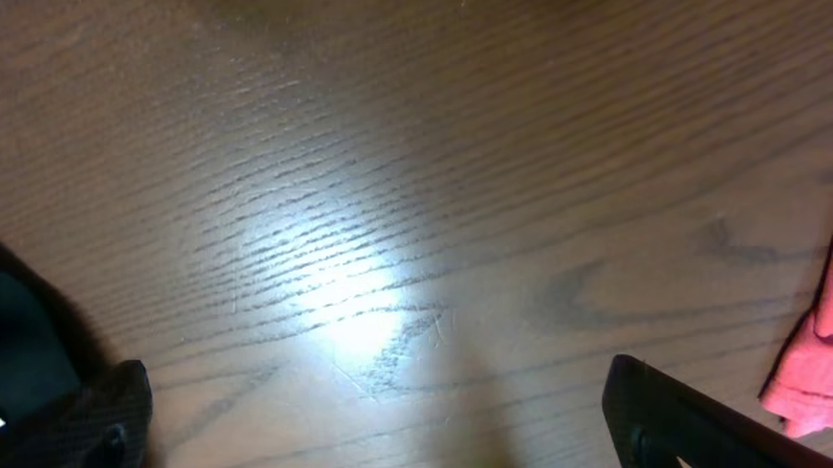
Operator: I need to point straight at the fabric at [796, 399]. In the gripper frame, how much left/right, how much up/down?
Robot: Right 22.3 centimeters, then down 11.2 centimeters
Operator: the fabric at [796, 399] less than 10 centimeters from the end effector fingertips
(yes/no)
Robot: No
